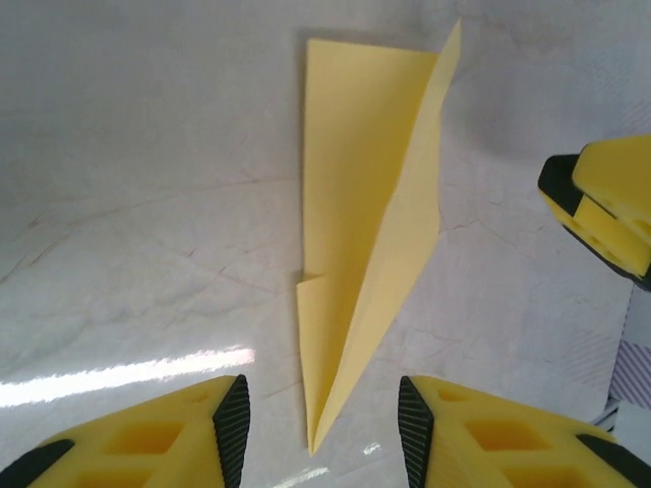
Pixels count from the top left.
How far must you still advance to be level with the yellow paper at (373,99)?
The yellow paper is 13.6 centimeters ahead.
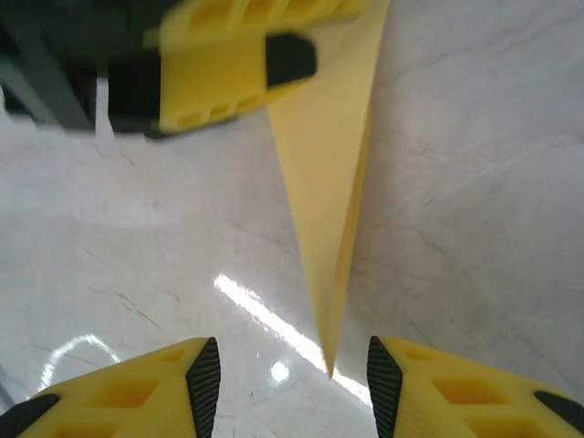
How far must you still advance to be level with the yellow paper at (319,119)?
The yellow paper at (319,119) is 7.2 centimeters ahead.
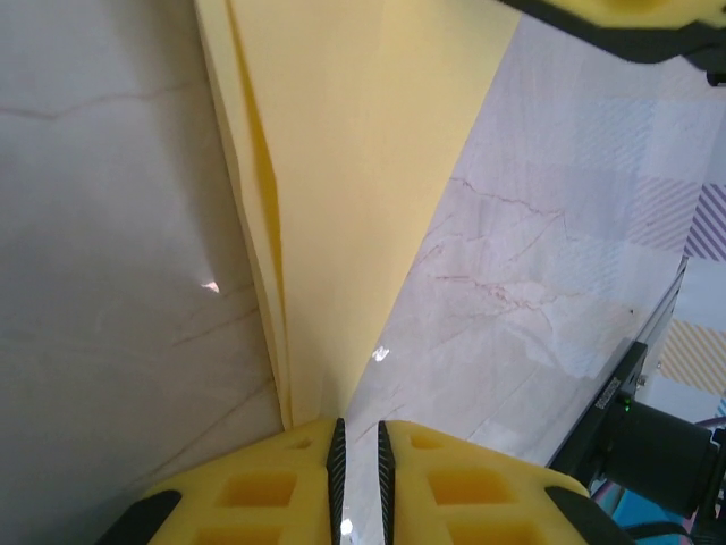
How far must you still advance to be level with the yellow paper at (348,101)?
The yellow paper is 1.1 centimeters ahead.
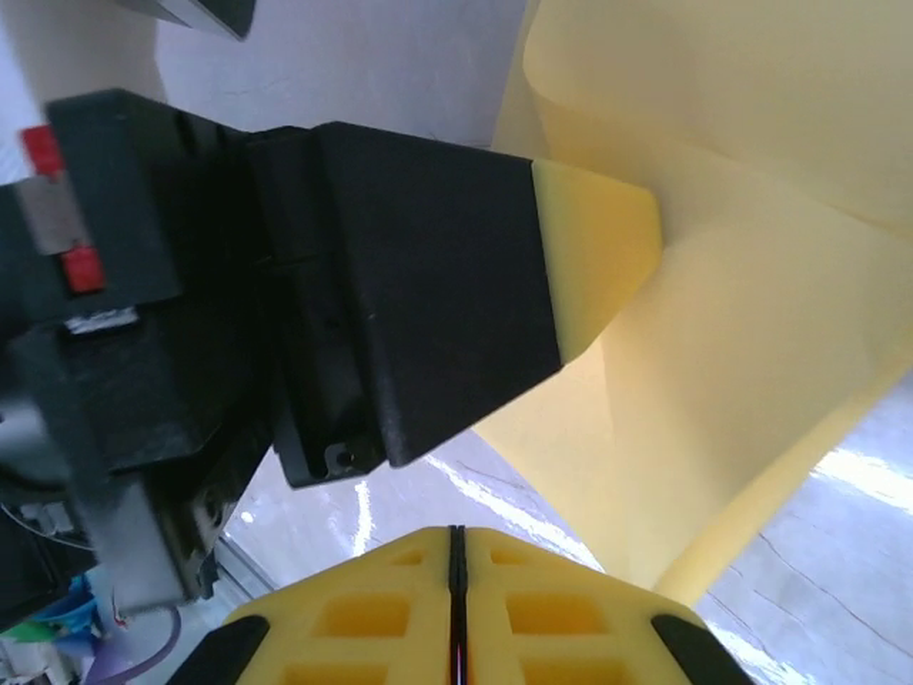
How far must you still advance to be level with the yellow paper at (666,443)?
The yellow paper at (666,443) is 4.3 centimeters ahead.
